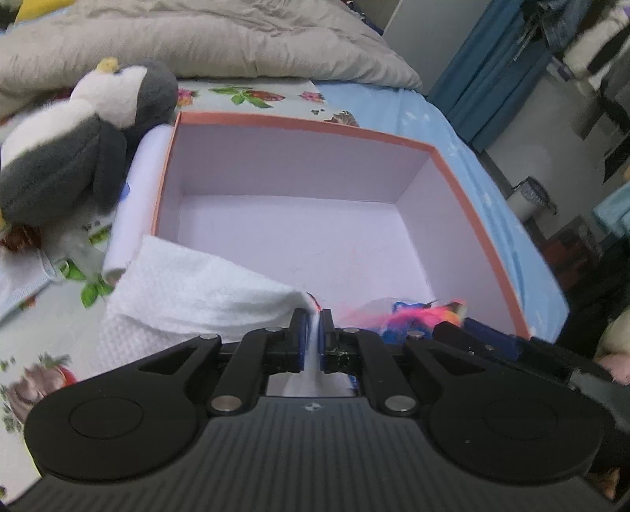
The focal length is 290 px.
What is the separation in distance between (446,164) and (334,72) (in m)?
0.379

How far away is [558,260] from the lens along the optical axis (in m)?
1.117

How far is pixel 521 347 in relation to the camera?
0.168 metres

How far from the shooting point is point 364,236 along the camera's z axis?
374 millimetres

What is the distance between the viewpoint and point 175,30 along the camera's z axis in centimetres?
36.8

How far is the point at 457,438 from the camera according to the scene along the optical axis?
44mm

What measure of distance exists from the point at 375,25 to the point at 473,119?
966 mm

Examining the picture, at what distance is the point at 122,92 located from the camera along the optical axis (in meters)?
0.247

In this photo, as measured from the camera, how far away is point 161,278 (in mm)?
140

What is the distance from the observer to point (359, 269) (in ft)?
1.133

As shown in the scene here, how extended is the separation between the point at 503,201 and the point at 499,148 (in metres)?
1.669

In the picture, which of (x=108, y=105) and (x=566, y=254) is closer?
(x=108, y=105)

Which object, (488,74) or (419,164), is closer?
(419,164)

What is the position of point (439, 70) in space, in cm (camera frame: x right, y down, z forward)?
(94.9, -134.0, 179.9)

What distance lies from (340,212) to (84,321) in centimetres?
32.8

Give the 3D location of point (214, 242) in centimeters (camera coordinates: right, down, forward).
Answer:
(-10.8, -0.4, 30.6)

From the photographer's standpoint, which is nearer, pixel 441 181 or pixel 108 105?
pixel 108 105
